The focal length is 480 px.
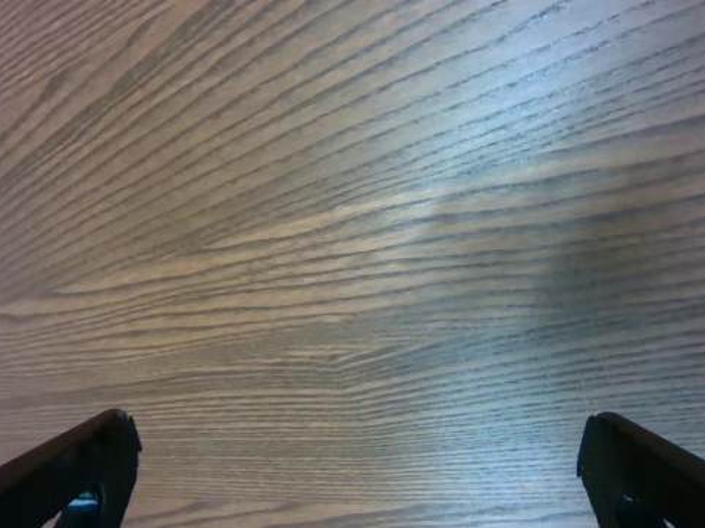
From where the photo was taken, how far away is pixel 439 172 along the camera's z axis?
0.686 feet

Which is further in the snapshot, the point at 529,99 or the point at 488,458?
the point at 488,458

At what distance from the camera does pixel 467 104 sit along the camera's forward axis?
19.8 centimetres

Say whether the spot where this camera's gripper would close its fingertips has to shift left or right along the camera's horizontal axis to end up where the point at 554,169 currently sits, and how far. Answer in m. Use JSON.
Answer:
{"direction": "right", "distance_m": 0.081}

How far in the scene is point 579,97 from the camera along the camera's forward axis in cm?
18.2

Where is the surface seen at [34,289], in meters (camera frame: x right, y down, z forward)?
(-0.224, 0.018, 0.335)

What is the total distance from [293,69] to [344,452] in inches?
7.99

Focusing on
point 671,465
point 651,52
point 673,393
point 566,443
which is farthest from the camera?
point 566,443

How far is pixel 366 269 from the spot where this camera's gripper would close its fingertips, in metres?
0.14

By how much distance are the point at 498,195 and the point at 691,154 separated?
0.07 m

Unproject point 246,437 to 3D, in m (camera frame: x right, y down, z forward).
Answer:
(-0.065, 0.107, 0.293)

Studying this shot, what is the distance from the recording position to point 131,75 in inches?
10.19

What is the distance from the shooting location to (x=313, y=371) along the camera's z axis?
261mm

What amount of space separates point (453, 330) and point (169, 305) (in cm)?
17.1

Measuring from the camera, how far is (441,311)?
0.736 feet

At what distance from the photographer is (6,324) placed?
0.36 meters

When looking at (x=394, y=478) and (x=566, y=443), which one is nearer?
(x=566, y=443)

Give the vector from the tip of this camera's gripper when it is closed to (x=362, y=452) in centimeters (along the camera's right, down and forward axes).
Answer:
(0.4, 6.9, 16.7)

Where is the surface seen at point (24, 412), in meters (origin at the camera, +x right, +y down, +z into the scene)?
(-0.261, 0.118, 0.379)

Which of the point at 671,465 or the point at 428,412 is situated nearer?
the point at 671,465

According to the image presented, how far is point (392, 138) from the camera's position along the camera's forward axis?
0.21 metres

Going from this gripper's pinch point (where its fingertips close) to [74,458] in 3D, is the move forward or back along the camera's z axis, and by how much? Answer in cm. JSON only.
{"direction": "back", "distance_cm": 2.0}

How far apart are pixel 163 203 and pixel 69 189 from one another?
7.5 centimetres

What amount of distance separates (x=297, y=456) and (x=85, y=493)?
215 mm

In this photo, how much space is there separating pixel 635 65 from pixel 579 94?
2.0cm

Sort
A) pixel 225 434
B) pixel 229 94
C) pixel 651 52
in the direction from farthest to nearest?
pixel 225 434 > pixel 229 94 > pixel 651 52

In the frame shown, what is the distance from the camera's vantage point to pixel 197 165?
257 millimetres
